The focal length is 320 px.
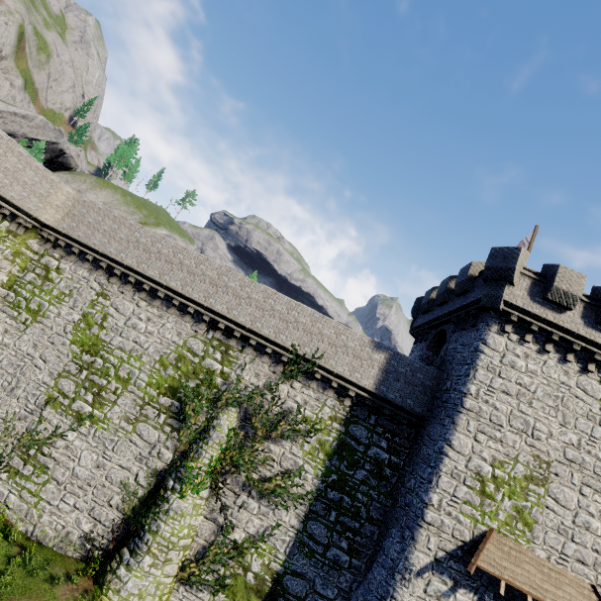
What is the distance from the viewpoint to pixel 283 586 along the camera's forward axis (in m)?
15.1

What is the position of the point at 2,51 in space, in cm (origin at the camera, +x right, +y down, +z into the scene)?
(-5452, -4543, 5660)

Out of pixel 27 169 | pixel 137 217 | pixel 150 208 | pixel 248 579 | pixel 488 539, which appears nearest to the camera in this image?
pixel 488 539

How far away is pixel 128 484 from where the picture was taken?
51.9ft

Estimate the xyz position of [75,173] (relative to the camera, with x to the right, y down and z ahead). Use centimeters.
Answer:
(-3858, -2174, 5354)

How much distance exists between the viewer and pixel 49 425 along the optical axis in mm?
16502

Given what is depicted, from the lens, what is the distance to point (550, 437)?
14190 mm

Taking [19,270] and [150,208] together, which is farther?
[150,208]

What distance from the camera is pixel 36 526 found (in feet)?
50.5

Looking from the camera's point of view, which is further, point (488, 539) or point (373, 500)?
point (373, 500)

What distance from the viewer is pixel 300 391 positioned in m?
17.3

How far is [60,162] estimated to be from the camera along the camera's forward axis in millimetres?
53056

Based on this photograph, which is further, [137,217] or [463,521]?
[137,217]

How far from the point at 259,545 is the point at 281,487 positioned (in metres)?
2.81

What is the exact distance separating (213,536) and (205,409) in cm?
587

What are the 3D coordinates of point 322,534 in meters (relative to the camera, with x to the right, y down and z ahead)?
(1.05, 11.41, 15.66)

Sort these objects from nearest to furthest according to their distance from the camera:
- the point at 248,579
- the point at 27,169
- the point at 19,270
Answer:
the point at 248,579 < the point at 27,169 < the point at 19,270

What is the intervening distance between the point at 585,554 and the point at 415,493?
6.76 meters

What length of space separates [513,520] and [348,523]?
7169 mm

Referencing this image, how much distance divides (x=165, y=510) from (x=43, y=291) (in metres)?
13.9

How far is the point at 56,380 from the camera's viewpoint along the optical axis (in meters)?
17.1

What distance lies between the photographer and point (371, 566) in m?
15.0

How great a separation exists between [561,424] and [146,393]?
20.1 m
